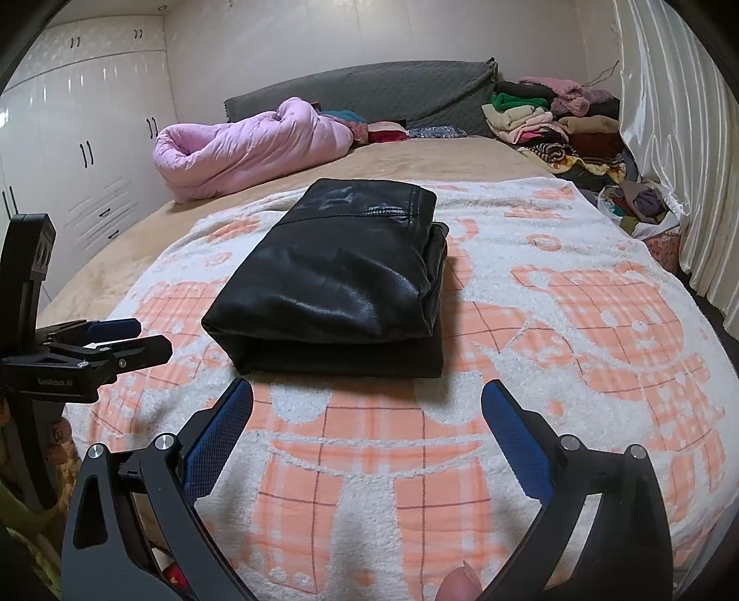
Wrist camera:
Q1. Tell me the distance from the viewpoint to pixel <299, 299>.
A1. about 21.5cm

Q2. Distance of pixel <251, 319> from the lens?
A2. about 22.1cm

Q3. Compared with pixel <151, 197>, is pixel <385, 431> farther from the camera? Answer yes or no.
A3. no

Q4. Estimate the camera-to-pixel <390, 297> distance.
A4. about 19.6cm

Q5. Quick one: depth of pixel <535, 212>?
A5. about 47.3cm

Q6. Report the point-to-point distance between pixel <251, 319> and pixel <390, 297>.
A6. about 11.7cm

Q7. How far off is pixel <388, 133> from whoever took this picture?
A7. about 153.2cm

